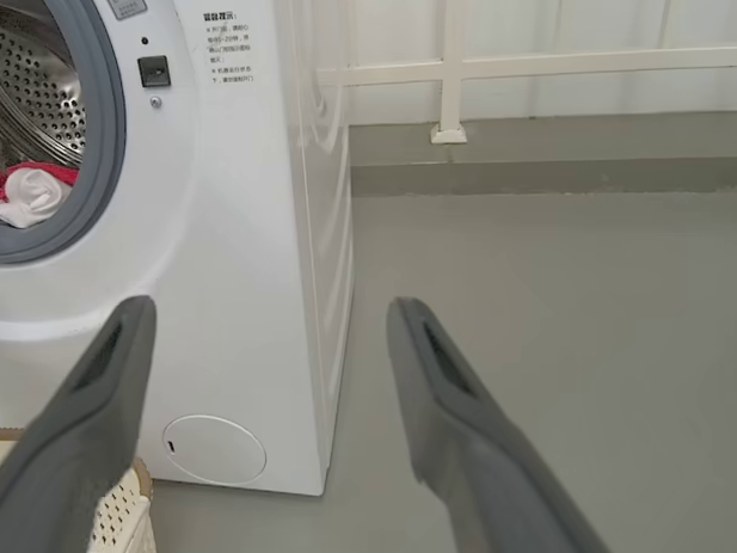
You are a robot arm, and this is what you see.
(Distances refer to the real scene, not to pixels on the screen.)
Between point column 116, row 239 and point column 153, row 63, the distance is 16 cm.
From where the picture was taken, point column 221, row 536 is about 61 cm away.
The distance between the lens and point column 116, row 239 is 47 cm.
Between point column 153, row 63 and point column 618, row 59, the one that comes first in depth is point column 153, row 63.
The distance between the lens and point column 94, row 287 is 50 cm.
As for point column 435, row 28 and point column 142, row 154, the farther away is point column 435, row 28.
